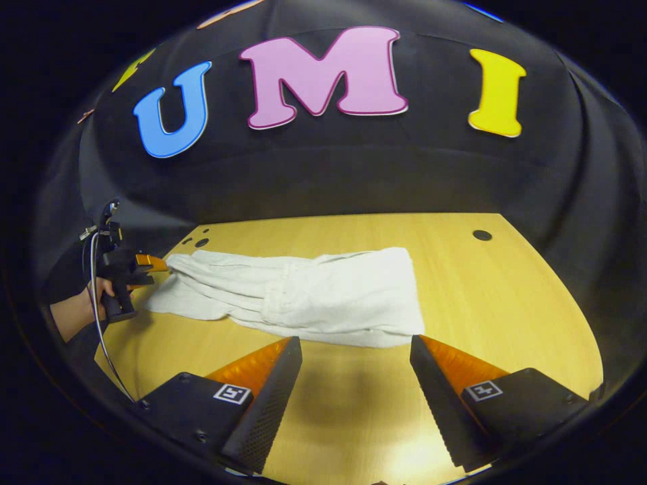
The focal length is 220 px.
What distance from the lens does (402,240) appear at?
0.483 metres

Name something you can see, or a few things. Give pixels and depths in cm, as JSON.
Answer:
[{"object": "pale wood-grain tabletop", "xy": [513, 302], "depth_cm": 25.8}]

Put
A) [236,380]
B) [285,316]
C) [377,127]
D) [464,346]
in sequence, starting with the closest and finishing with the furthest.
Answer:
[236,380], [464,346], [285,316], [377,127]

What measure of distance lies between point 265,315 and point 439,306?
290 mm

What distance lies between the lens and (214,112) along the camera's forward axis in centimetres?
41.4

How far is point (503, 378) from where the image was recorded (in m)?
0.053

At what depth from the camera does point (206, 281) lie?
43.3cm

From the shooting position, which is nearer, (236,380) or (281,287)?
(236,380)

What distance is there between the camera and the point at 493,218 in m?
0.495

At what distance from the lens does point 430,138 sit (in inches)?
16.15

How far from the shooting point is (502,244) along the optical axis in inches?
15.57

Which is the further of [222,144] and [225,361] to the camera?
[222,144]

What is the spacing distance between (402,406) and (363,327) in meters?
0.144

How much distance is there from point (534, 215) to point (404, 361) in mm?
665

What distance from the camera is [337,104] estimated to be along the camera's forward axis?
386 millimetres

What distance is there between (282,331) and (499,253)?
1.608 feet

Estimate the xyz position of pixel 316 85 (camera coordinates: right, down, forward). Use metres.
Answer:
(-0.032, -0.388, 0.355)

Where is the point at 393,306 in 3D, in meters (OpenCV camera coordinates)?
(0.102, 0.109, 0.296)
